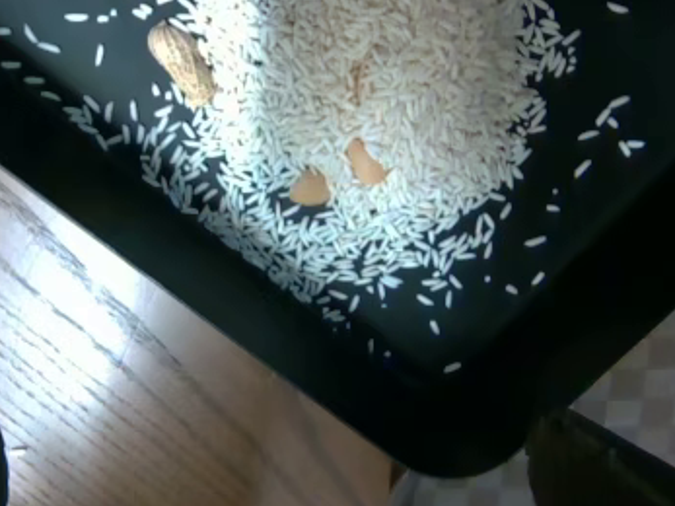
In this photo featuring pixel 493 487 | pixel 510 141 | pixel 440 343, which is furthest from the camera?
pixel 493 487

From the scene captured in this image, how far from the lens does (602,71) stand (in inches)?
8.19

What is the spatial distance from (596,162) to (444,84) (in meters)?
0.059

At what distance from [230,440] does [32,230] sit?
0.356ft

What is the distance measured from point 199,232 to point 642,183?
0.490 feet

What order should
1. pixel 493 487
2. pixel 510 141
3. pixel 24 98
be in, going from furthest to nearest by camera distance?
1. pixel 493 487
2. pixel 510 141
3. pixel 24 98

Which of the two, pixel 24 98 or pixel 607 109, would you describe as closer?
pixel 24 98

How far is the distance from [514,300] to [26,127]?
173 millimetres

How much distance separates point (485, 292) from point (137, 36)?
146 millimetres

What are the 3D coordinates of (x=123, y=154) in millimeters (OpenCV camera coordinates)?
(-70, -32, 199)

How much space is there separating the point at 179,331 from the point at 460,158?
11.5 centimetres

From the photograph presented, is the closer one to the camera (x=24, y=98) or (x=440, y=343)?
(x=24, y=98)

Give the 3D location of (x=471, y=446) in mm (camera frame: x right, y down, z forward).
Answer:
(42, 62, 213)

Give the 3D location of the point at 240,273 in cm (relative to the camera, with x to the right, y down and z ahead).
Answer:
(-3.3, 0.7, 21.4)

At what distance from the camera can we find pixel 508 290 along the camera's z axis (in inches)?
9.10

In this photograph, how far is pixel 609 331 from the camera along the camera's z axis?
209 mm

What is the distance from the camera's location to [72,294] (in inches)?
8.55

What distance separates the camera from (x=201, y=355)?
0.756 ft

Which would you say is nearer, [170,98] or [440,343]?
[170,98]

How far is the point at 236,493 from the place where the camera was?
253 mm

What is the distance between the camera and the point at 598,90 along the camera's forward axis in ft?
0.688

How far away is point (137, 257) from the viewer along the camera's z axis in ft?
0.577

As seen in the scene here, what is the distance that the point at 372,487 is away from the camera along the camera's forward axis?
25.7 cm
